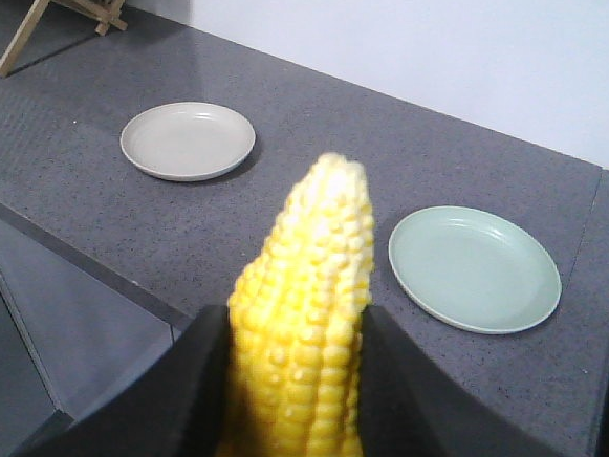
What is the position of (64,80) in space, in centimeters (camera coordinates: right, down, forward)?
(-43.3, -26.8, 93.0)

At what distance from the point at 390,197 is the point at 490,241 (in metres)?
0.146

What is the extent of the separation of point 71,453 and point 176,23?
3.985ft

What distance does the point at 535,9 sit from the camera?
745mm

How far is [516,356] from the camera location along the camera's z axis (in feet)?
1.847

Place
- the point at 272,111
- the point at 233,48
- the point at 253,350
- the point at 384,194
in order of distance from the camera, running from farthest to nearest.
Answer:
the point at 233,48
the point at 272,111
the point at 384,194
the point at 253,350

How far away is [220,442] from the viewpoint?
0.106 m

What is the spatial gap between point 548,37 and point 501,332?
45.7 cm

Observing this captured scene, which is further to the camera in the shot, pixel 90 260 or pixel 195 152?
pixel 195 152

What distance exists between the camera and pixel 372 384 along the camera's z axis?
0.091 meters

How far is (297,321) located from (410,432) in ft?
0.115

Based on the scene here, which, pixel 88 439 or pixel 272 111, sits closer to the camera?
pixel 88 439

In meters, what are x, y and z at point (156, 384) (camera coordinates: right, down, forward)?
(-0.023, 0.024, 0.082)

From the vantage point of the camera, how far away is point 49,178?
73.2 centimetres

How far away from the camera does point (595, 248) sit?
0.685 meters

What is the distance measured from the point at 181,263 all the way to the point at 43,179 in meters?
0.264

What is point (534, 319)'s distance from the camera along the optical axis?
58.4 centimetres

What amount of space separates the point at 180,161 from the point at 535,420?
0.554m

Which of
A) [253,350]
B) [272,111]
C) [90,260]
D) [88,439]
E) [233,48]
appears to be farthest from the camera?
[233,48]

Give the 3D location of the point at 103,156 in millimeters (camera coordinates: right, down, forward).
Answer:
(-301, -108, 775)

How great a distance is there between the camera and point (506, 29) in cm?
78.2

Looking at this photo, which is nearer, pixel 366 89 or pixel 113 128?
pixel 113 128

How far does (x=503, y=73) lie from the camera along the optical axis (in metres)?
0.826
